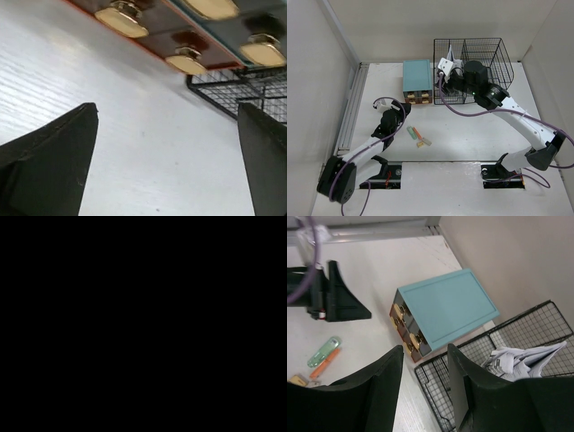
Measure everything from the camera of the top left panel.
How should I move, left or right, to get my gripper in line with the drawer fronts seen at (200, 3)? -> Right
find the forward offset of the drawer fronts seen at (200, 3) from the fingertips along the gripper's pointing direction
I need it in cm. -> Approximately 6.7 centimeters
